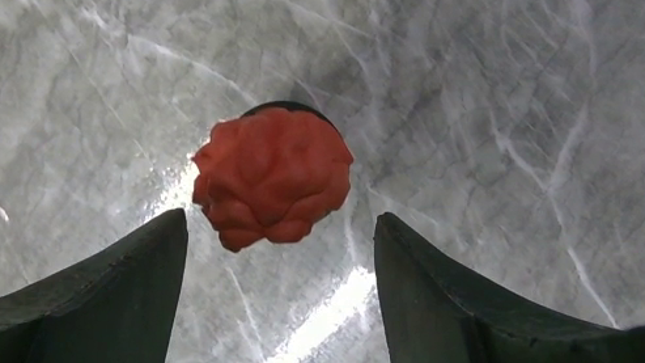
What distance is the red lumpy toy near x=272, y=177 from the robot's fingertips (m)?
0.023 m.
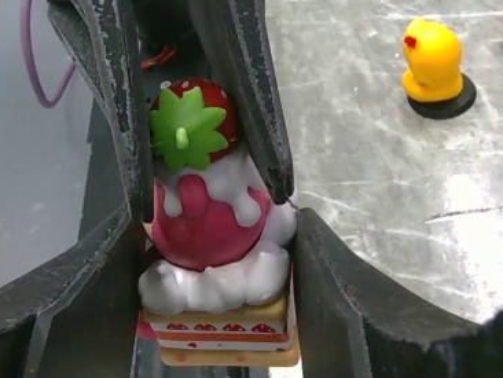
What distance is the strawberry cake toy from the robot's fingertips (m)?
0.030 m.
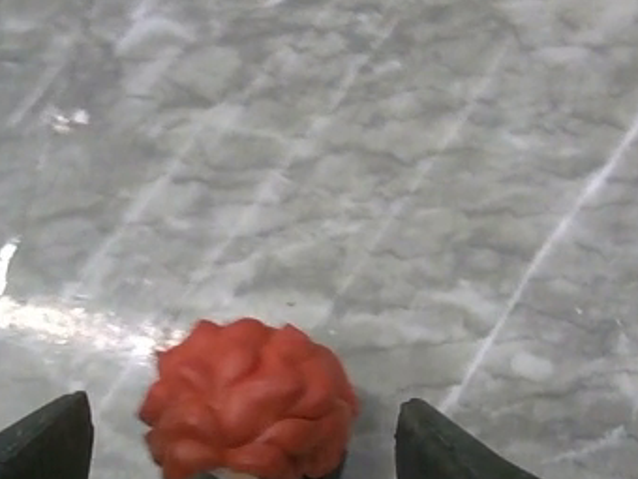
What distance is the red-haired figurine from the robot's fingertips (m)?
0.008 m.
